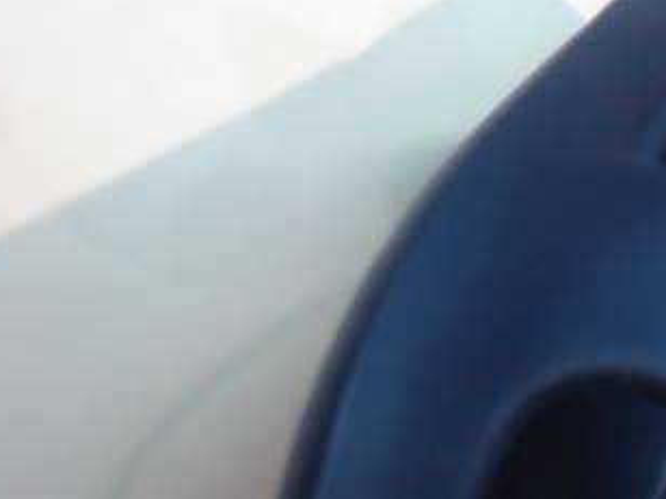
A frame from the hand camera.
Is point column 61, row 316 nearer the camera than point column 401, row 70 is? Yep.
What's the depth of point column 78, row 195 in this frame? 252 mm.
Compute the depth of point column 29, row 487 in camera coordinates. 231 mm.
Less than 600 mm from the camera: is that where point column 288, row 355 is? Yep.
